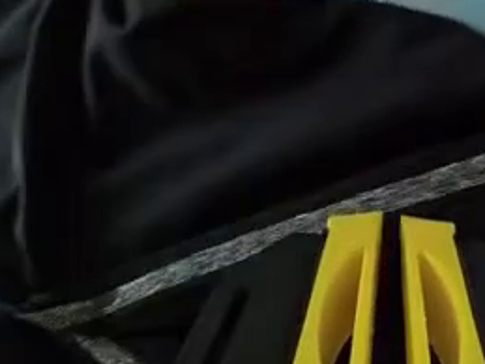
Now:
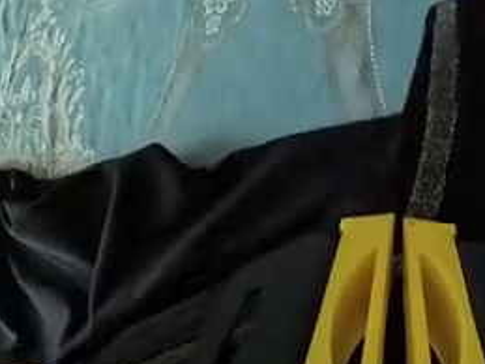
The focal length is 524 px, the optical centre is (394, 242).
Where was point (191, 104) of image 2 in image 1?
out of view
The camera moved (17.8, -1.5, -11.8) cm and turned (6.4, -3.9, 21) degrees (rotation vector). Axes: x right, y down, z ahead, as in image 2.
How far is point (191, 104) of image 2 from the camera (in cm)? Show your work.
Match in image 1: out of view, so can't triangulate
Estimated depth ≈ 38.3 cm
